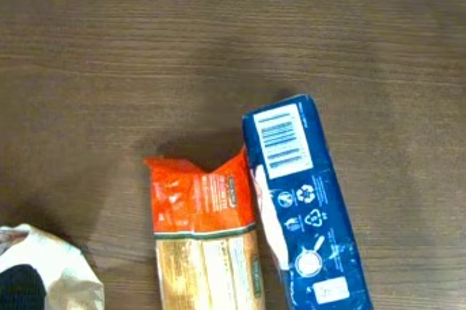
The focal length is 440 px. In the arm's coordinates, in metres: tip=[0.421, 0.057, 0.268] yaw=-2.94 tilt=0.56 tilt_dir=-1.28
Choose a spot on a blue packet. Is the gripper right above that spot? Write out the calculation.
Blue packet: at (303, 211)
Going straight down, the gripper lands at: (300, 213)
Gap right in the picture ≈ 0.002 m
Gap up in the picture ≈ 0.002 m
Picture right, in the arm's axes = (cos(yaw), sin(yaw)) = (cos(-2.94), sin(-2.94)) = (-0.980, -0.200)
Picture up, in the arm's axes = (-sin(yaw), cos(yaw)) = (0.200, -0.980)
Move = gap right · picture right + gap up · picture up = 0.002 · (-0.980, -0.200) + 0.002 · (0.200, -0.980) = (-0.002, -0.002) m
Goal = tip + move = (0.421, 0.057) + (-0.002, -0.002) = (0.419, 0.055) m
Distance to move = √((-0.002)² + (-0.002)²) = 0.003 m
Lined up (within 0.02 m)? 0.003 < 0.02, so yes
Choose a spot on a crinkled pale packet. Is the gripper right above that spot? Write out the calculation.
Crinkled pale packet: at (10, 246)
Going straight down, the gripper lands at: (300, 213)
Gap right in the picture ≈ -0.216 m
Gap up in the picture ≈ -0.029 m
Picture right, in the arm's axes = (cos(yaw), sin(yaw)) = (cos(-2.94), sin(-2.94)) = (-0.980, -0.200)
Picture up, in the arm's axes = (-sin(yaw), cos(yaw)) = (0.200, -0.980)
Move = gap right · picture right + gap up · picture up = -0.216 · (-0.980, -0.200) + (-0.029) · (0.200, -0.980) = (0.206, 0.072) m
Goal = tip + move = (0.421, 0.057) + (0.206, 0.072) = (0.627, 0.129) m
Distance to move = √(0.206² + 0.072²) = 0.218 m
Lined up (within 0.02 m)? 0.218 ≥ 0.02, so no
